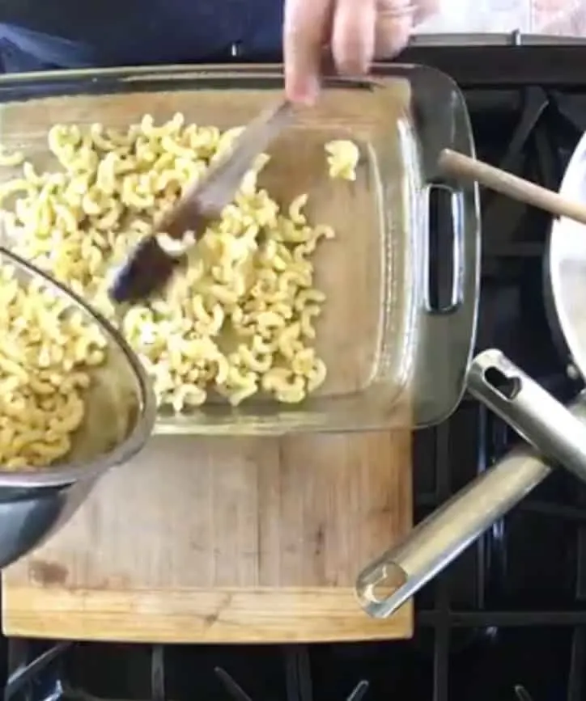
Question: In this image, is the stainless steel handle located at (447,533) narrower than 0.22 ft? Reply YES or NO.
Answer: YES.

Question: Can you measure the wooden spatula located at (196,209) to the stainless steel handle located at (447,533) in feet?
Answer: Approx. 0.9 ft.

